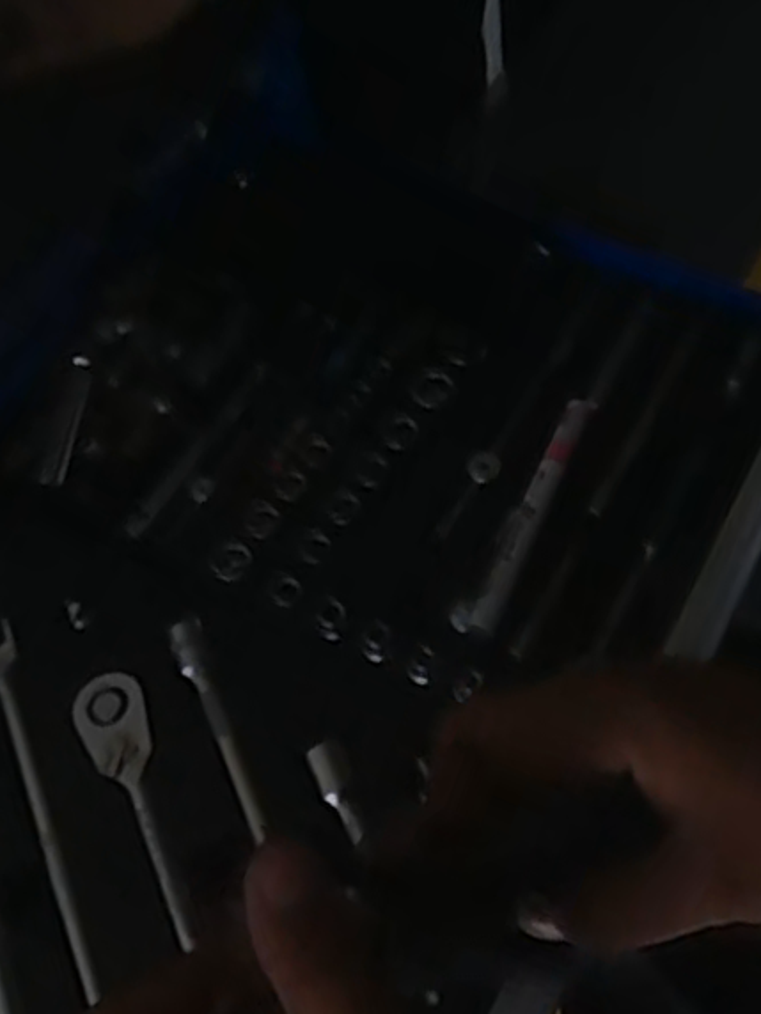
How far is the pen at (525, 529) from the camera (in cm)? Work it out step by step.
Opposite edges: (585, 399), (467, 633)
Real size across the line of sight ≈ 13.5 cm
Apparent size = √((585 − 467)² + (633 − 399)²) = 262 px
Focal length ≈ 1060 px
Distance = focal length × real size / apparent size = 1060 × 13.5 / 262 = 54.6 cm
